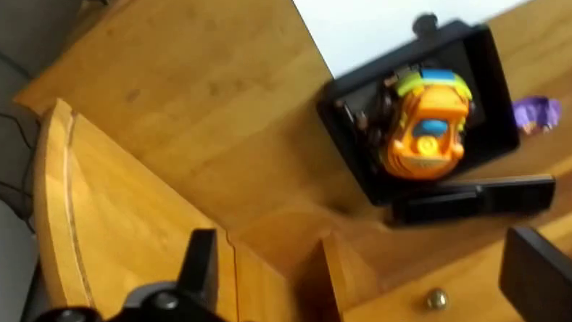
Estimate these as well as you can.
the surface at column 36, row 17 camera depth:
51 in
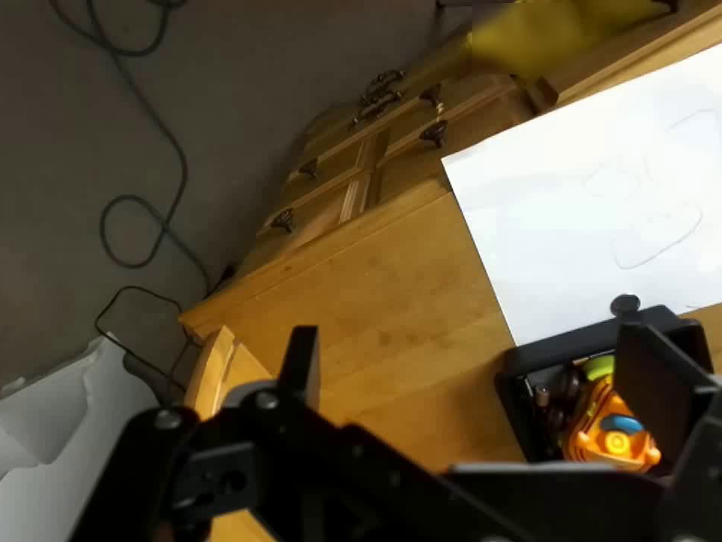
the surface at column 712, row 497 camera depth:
3 in
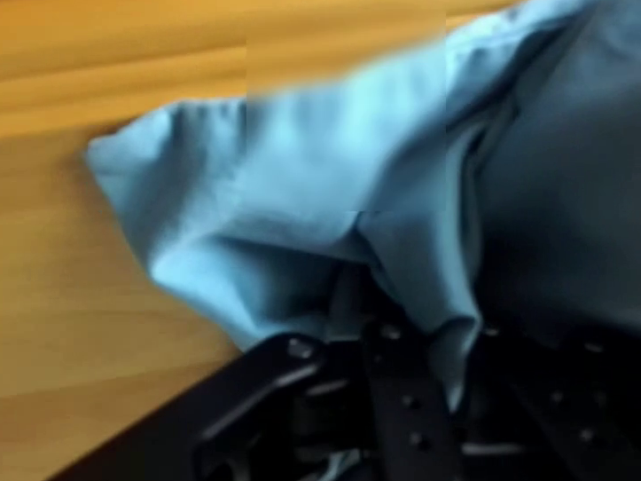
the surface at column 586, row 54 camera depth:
5 in
